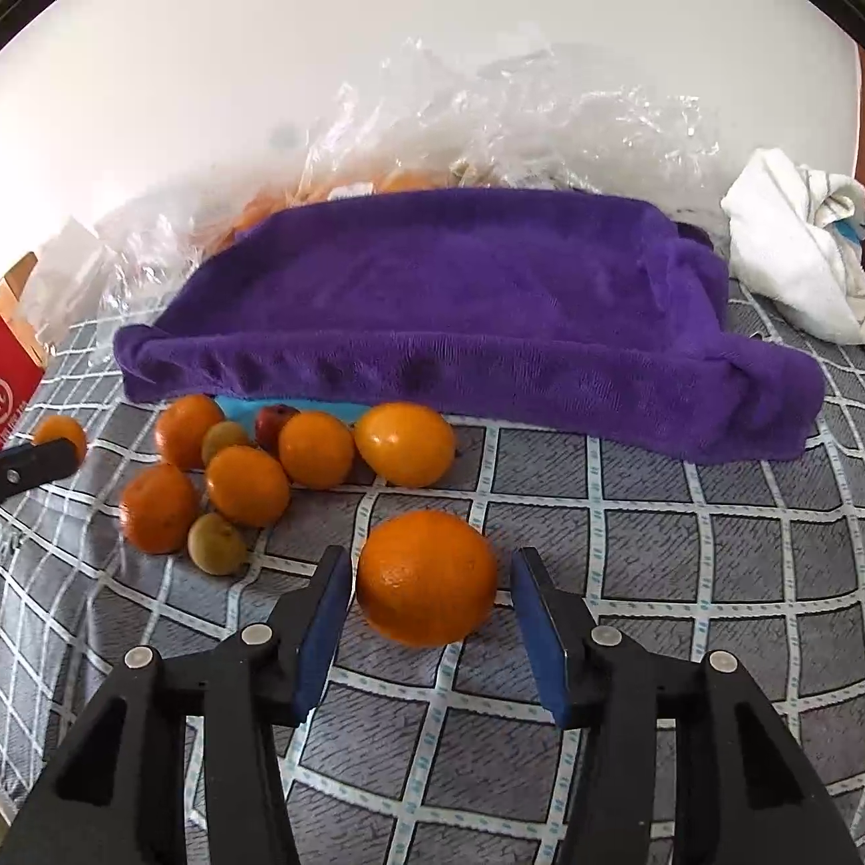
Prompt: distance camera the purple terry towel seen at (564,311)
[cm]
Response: 20 cm

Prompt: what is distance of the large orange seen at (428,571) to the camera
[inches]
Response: 4 in

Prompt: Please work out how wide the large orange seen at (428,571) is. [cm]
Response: 4 cm

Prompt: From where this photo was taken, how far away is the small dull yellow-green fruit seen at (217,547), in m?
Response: 0.14 m

